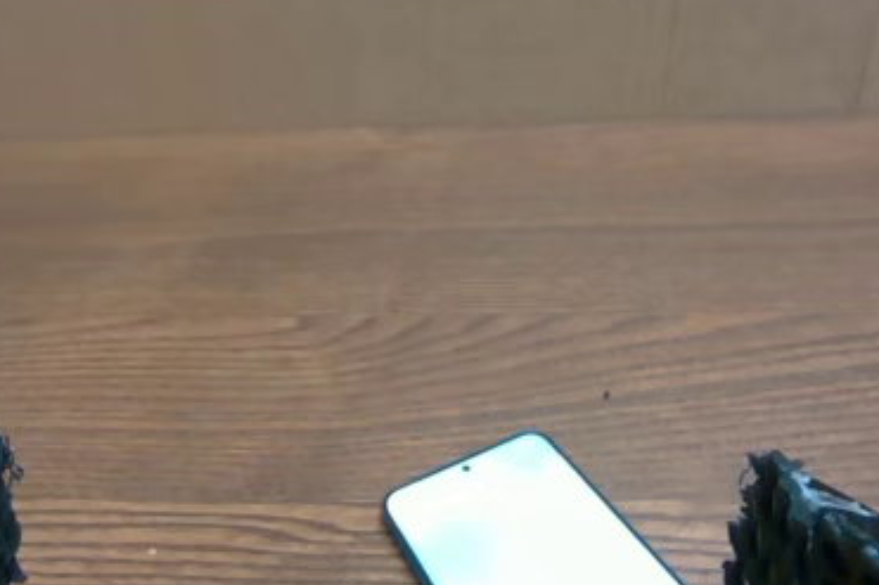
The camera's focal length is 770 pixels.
**Question:** Move the end effector until it points at the phone — how far in each direction, sideways and vertical in millimeters?
**Answer:** Right: 54mm, then down: 150mm.

**Question:** In the approach direction, what's the distance between the fingertips and the phone in millimeters?
**Answer:** 112mm.

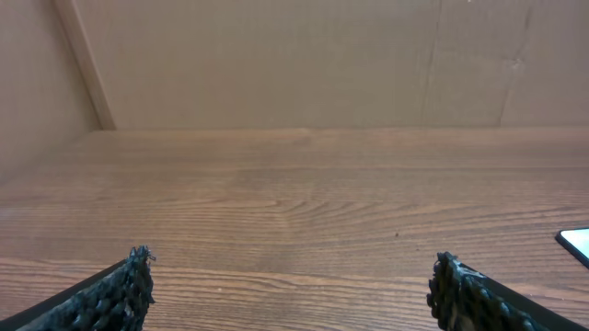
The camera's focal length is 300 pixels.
**Question:** In the approach direction, what's the distance between the fingertips and the phone in millimeters?
**Answer:** 175mm.

